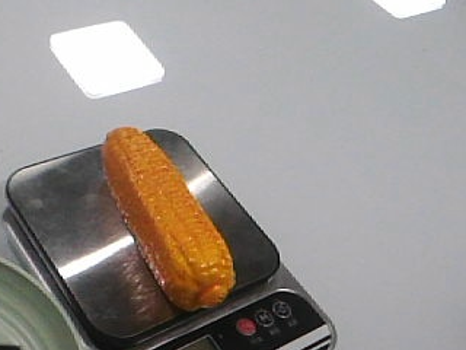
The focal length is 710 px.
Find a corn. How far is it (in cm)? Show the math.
Position in the image: (184, 247)
Edges: (134, 235), (195, 199)
Span in the image = √((195 - 134)² + (235 - 199)²) = 71 px
Physical span ≈ 4.2 cm
Distance = focal length × physical span / span in the image = 710 × 4.2 / 71 = 42.0 cm
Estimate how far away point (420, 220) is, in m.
0.548
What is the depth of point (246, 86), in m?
0.618
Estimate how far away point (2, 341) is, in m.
0.407
